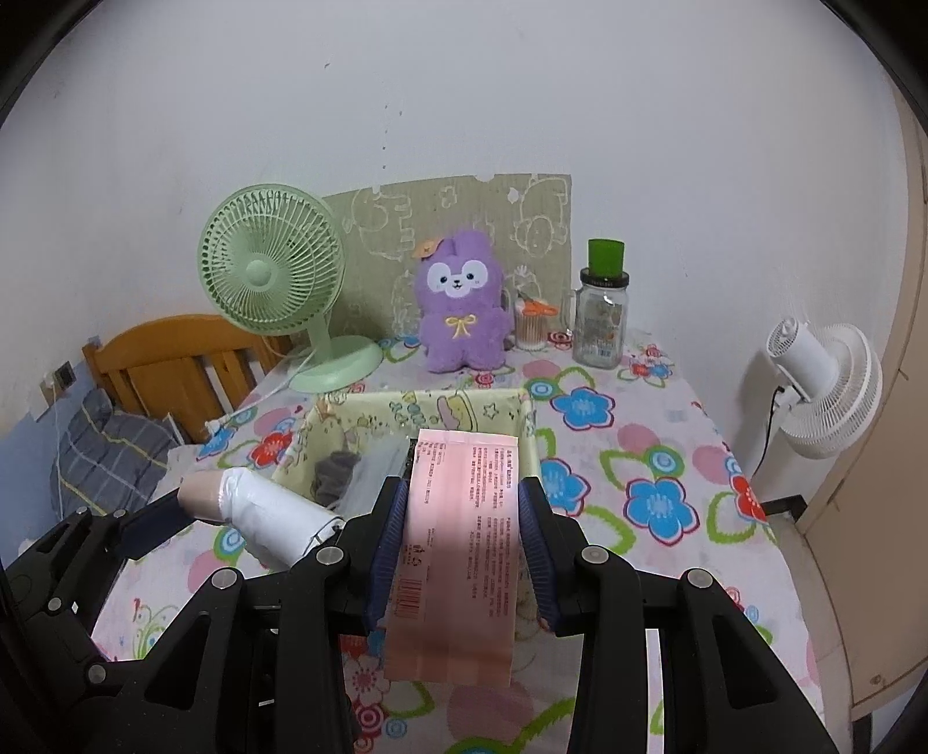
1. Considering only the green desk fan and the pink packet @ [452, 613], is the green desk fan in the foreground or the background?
The background
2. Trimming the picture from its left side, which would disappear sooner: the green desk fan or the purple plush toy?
The green desk fan
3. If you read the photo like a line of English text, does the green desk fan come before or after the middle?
Before
